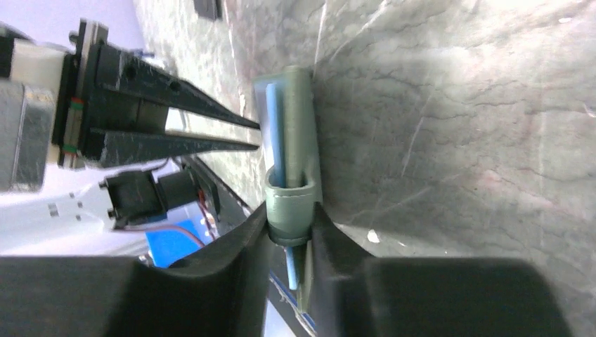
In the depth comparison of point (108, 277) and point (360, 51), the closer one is point (108, 277).
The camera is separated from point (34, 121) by 4.8 in.
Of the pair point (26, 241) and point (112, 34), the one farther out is point (112, 34).
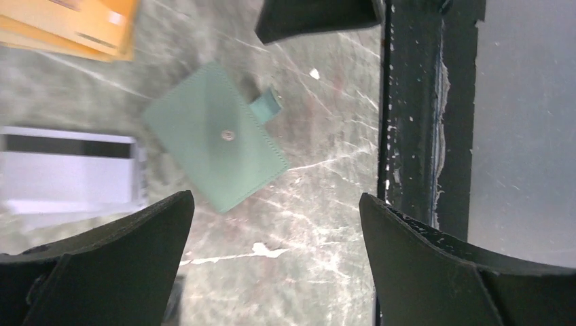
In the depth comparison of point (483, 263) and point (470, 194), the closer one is point (483, 263).
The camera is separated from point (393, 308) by 4.0 in.
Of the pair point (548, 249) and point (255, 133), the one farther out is point (548, 249).
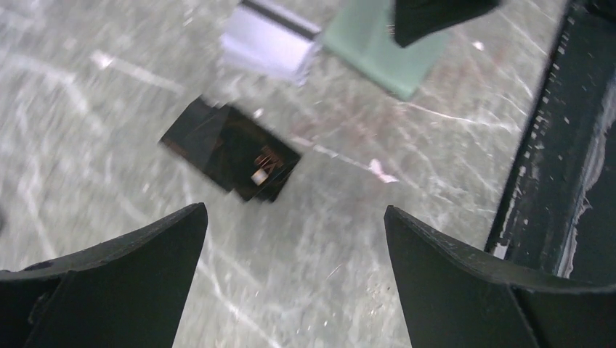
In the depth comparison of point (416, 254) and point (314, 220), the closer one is point (416, 254).
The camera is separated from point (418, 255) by 4.2 in.
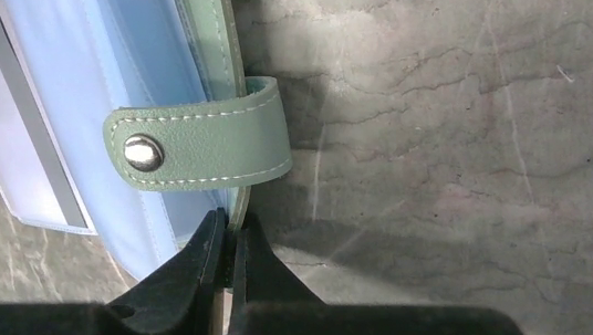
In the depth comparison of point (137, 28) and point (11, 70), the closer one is point (137, 28).
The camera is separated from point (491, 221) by 4.5 in.
